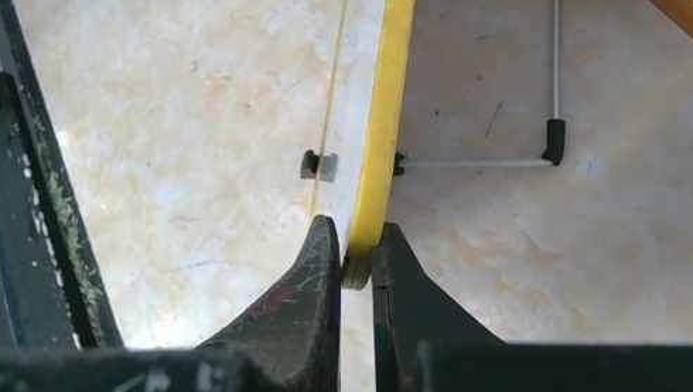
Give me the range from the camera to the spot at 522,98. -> 36.6 centimetres
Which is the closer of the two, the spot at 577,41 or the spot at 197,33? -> the spot at 577,41
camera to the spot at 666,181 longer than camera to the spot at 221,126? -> no
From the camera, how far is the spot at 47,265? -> 55.9 centimetres
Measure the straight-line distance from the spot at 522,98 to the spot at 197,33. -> 30.0 centimetres
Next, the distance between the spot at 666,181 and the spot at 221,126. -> 32.6 centimetres
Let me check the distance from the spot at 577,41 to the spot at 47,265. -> 47.7 centimetres
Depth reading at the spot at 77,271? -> 54.6 centimetres
